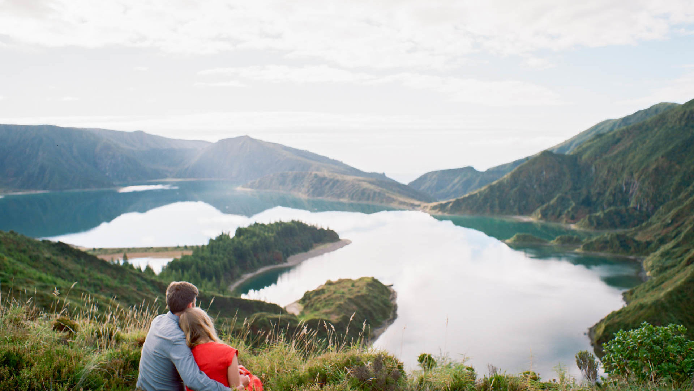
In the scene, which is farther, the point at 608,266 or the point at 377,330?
the point at 608,266

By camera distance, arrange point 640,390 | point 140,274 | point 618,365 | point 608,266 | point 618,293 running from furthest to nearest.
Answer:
point 608,266 → point 618,293 → point 140,274 → point 618,365 → point 640,390

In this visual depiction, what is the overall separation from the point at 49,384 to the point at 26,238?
34.9 meters

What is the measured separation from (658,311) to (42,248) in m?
56.4

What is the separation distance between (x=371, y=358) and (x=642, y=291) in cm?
6148

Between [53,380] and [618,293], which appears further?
[618,293]

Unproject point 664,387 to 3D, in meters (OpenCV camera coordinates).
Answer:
(5.82, 3.51, 7.60)

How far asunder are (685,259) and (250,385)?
70.1m

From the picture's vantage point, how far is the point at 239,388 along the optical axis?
5.36 meters

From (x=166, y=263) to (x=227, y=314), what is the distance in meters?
41.6

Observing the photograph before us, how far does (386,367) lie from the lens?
780 cm

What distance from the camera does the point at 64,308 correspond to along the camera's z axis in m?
15.3

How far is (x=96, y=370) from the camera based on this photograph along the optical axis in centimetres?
670

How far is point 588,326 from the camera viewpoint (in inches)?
1826

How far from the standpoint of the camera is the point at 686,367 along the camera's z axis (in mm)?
10992

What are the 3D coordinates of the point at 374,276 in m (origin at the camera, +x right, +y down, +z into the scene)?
(4.59, 13.51, 69.56)

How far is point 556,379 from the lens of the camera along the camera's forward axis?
837 cm

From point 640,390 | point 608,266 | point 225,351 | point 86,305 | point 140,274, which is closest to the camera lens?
point 225,351

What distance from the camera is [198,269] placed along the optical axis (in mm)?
60531

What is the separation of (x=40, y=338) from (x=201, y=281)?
4819 centimetres

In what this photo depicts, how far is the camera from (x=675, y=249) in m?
73.7

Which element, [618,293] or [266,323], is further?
[618,293]

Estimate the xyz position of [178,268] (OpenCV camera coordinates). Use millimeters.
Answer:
(-24196, 10503, 59406)
